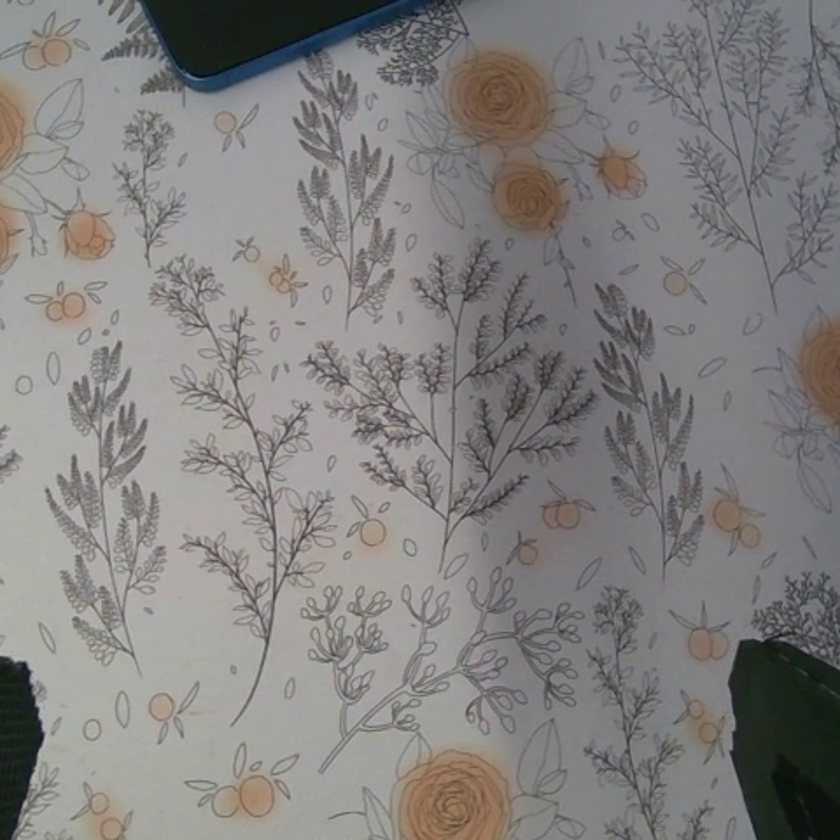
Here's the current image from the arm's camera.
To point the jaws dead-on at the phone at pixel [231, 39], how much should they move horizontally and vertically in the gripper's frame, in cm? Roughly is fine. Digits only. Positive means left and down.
[6, -8]
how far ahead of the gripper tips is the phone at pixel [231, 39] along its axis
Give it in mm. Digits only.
235
